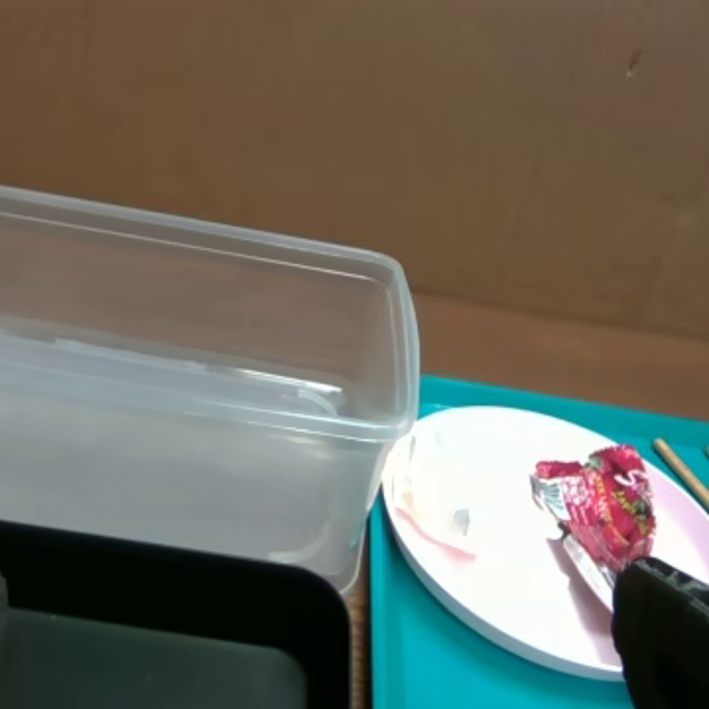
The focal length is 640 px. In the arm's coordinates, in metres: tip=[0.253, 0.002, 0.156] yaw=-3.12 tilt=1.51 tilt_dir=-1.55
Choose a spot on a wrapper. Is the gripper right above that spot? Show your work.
Wrapper: pixel (601, 501)
Where the gripper would land: below the picture
Offset right in the picture ≈ 0.175 m
Offset up in the picture ≈ 0.188 m
Picture right, in the arm's axes = (cos(yaw), sin(yaw)) = (cos(-3.12), sin(-3.12)) = (-1.000, -0.022)
Picture up, in the arm's axes = (-sin(yaw), cos(yaw)) = (0.022, -1.000)
Move = offset right × picture right + offset up × picture up = 0.175 × (-1.000, -0.022) + 0.188 × (0.022, -1.000) = (-0.171, -0.192) m
Target = tip + move = (0.253, 0.002) + (-0.171, -0.192) = (0.082, -0.190) m
Distance to move = √((-0.171)² + (-0.192)²) = 0.257 m
Lined up (within 0.02 m)? 0.257 ≥ 0.02, so no
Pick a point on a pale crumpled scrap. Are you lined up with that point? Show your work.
Pale crumpled scrap: pixel (440, 507)
Where the gripper would land: below the picture
Offset right in the picture ≈ 0.096 m
Offset up in the picture ≈ 0.197 m
Picture right, in the arm's axes = (cos(yaw), sin(yaw)) = (cos(-3.12), sin(-3.12)) = (-1.000, -0.022)
Picture up, in the arm's axes = (-sin(yaw), cos(yaw)) = (0.022, -1.000)
Move = offset right × picture right + offset up × picture up = 0.096 × (-1.000, -0.022) + 0.197 × (0.022, -1.000) = (-0.092, -0.199) m
Target = tip + move = (0.253, 0.002) + (-0.092, -0.199) = (0.161, -0.197) m
Distance to move = √((-0.092)² + (-0.199)²) = 0.219 m
Lined up (within 0.02 m)? 0.219 ≥ 0.02, so no
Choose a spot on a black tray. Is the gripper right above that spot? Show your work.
Black tray: pixel (75, 611)
Where the gripper would land: below the picture
Offset right in the picture ≈ -0.072 m
Offset up in the picture ≈ 0.109 m
Picture right, in the arm's axes = (cos(yaw), sin(yaw)) = (cos(-3.12), sin(-3.12)) = (-1.000, -0.022)
Picture up, in the arm's axes = (-sin(yaw), cos(yaw)) = (0.022, -1.000)
Move = offset right × picture right + offset up × picture up = -0.072 × (-1.000, -0.022) + 0.109 × (0.022, -1.000) = (0.074, -0.107) m
Target = tip + move = (0.253, 0.002) + (0.074, -0.107) = (0.327, -0.105) m
Distance to move = √(0.074² + (-0.107)²) = 0.130 m
Lined up (within 0.02 m)? 0.130 ≥ 0.02, so no
